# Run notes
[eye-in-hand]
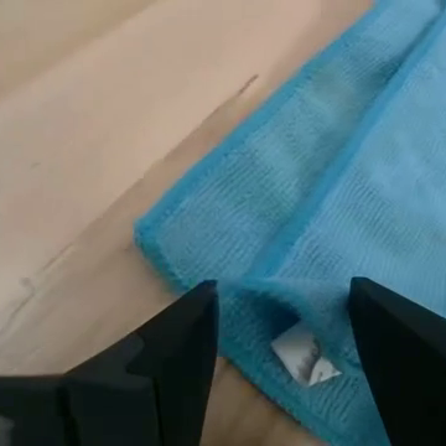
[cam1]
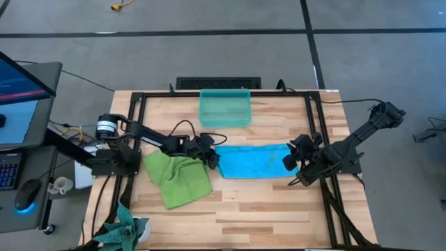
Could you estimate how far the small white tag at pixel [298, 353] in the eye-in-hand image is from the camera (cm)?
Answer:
11.7cm.
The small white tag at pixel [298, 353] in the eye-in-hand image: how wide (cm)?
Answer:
1.1cm.
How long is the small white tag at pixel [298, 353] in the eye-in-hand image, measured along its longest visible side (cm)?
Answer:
1.8cm.
